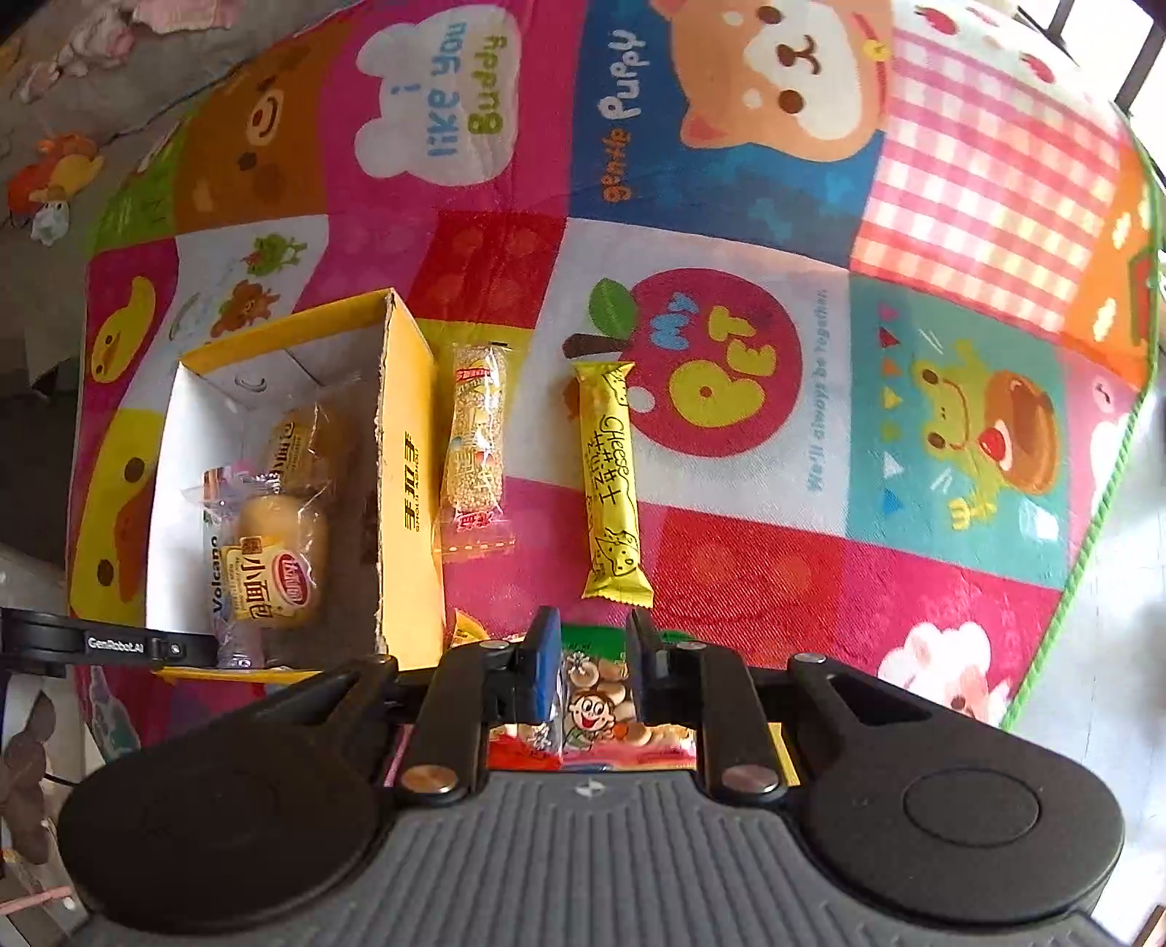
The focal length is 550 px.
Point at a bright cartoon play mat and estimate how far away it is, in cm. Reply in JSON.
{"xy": [728, 218], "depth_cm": 32.8}
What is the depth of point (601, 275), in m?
0.340
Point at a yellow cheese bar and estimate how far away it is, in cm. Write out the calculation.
Position in the image: (611, 485)
Opposite edges: (607, 361), (618, 602)
Size in pixels = sqrt((618 - 607)^2 + (602 - 361)^2) = 241 px
Real size: about 13.4 cm
Depth = focal length * real size / size in pixels = 550 * 13.4 / 241 = 30.6 cm
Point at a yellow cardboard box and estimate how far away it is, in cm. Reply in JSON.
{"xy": [409, 481], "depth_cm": 25.5}
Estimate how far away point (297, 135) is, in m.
0.318
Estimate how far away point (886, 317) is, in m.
0.317
